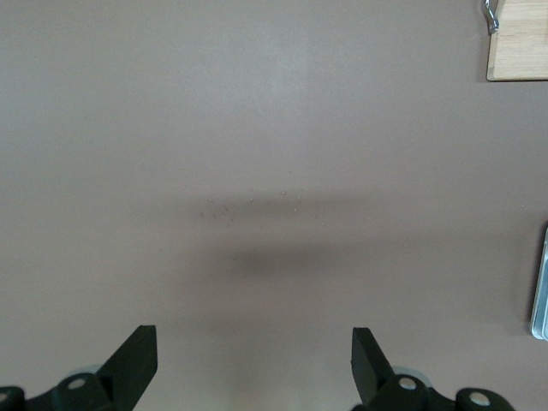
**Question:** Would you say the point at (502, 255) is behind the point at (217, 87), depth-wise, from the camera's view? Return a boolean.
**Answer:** True

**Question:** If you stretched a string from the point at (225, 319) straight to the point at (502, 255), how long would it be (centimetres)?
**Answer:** 46.1 cm.

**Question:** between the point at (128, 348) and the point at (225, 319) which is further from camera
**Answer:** The point at (225, 319).

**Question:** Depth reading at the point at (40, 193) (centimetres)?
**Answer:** 49.5 cm.

